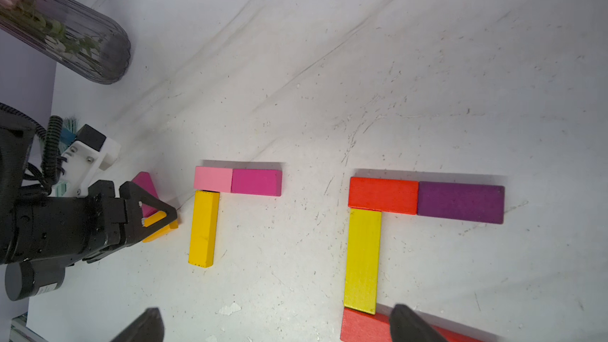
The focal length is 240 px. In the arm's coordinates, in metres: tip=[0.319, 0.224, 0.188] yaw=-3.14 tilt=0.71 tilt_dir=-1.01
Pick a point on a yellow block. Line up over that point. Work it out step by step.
Yellow block: pixel (362, 261)
Where the gripper would land: (343, 256)
Gap right in the image ≈ 0.020 m
Gap up in the image ≈ -0.001 m
Image right, in the arm's axes = (cos(yaw), sin(yaw)) = (cos(-3.14), sin(-3.14)) = (-1.000, -0.002)
Image up, in the arm's axes = (-sin(yaw), cos(yaw)) = (0.002, -1.000)
Move = gap right · image right + gap up · image up = 0.020 · (-1.000, -0.002) + (-0.001) · (0.002, -1.000) = (-0.020, 0.001) m
Target = tip + move = (0.319, 0.224) + (-0.020, 0.001) = (0.299, 0.225) m
Length of the move = √((-0.020)² + 0.001²) = 0.02002 m
Already lined up (within 0.02 m)? 0.02002 ≥ 0.02, so no
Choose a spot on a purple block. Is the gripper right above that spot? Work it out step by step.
Purple block: pixel (460, 203)
Where the gripper would land: (343, 256)
Gap right in the image ≈ 0.099 m
Gap up in the image ≈ 0.050 m
Image right, in the arm's axes = (cos(yaw), sin(yaw)) = (cos(-3.14), sin(-3.14)) = (-1.000, -0.002)
Image up, in the arm's axes = (-sin(yaw), cos(yaw)) = (0.002, -1.000)
Move = gap right · image right + gap up · image up = 0.099 · (-1.000, -0.002) + 0.050 · (0.002, -1.000) = (-0.099, -0.050) m
Target = tip + move = (0.319, 0.224) + (-0.099, -0.050) = (0.220, 0.174) m
Length of the move = √((-0.099)² + (-0.050)²) = 0.111 m
Lined up (within 0.02 m)? 0.111 ≥ 0.02, so no
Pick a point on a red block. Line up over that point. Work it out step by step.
Red block: pixel (384, 195)
Where the gripper would land: (343, 256)
Gap right in the image ≈ 0.041 m
Gap up in the image ≈ 0.057 m
Image right, in the arm's axes = (cos(yaw), sin(yaw)) = (cos(-3.14), sin(-3.14)) = (-1.000, -0.002)
Image up, in the arm's axes = (-sin(yaw), cos(yaw)) = (0.002, -1.000)
Move = gap right · image right + gap up · image up = 0.041 · (-1.000, -0.002) + 0.057 · (0.002, -1.000) = (-0.041, -0.057) m
Target = tip + move = (0.319, 0.224) + (-0.041, -0.057) = (0.278, 0.167) m
Length of the move = √((-0.041)² + (-0.057)²) = 0.070 m
Already lined up (within 0.02 m)? 0.070 ≥ 0.02, so no
